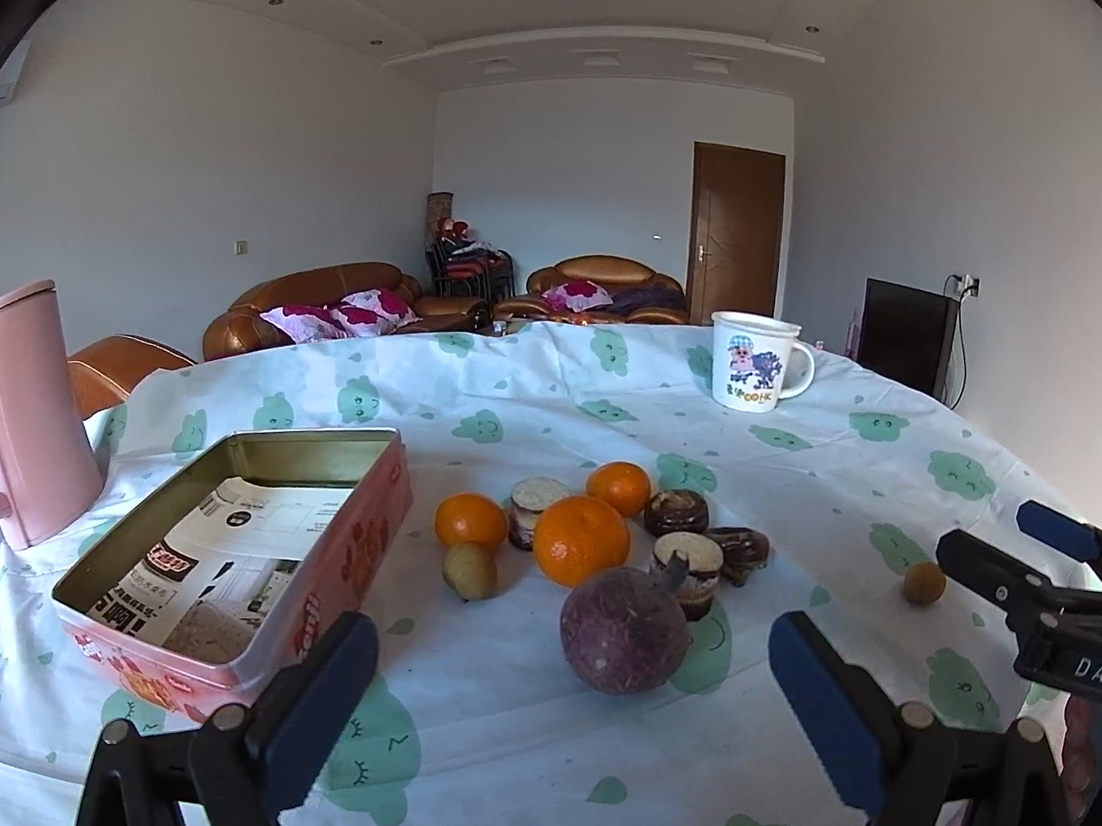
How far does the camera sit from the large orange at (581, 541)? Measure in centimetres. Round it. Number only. 21
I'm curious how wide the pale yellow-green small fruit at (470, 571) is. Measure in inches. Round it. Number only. 1
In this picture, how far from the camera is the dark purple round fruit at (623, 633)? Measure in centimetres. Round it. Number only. 15
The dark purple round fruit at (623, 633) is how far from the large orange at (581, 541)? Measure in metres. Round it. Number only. 0.07
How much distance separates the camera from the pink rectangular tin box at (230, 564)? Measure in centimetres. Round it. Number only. 22
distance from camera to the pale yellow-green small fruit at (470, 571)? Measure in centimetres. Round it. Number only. 21
